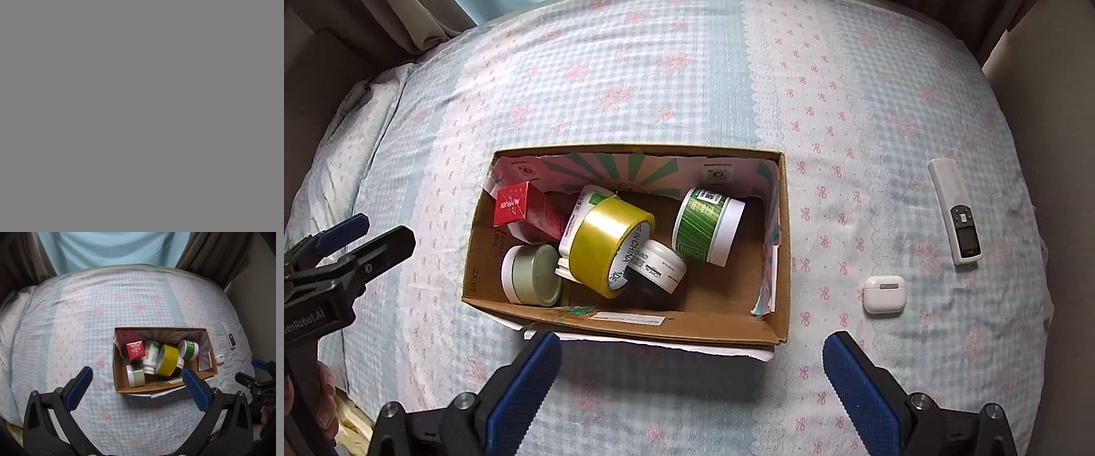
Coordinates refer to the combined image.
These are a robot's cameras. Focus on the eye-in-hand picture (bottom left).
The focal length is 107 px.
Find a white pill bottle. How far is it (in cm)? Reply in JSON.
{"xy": [150, 356], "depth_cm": 32.1}
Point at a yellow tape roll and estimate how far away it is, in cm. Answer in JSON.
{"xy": [168, 360], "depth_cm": 27.7}
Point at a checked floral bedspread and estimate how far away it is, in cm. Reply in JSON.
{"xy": [86, 318], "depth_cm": 39.8}
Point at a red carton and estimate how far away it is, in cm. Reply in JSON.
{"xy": [135, 350], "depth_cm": 26.2}
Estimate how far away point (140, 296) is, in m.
0.473
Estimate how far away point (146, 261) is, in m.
0.779
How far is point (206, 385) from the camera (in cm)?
7.3
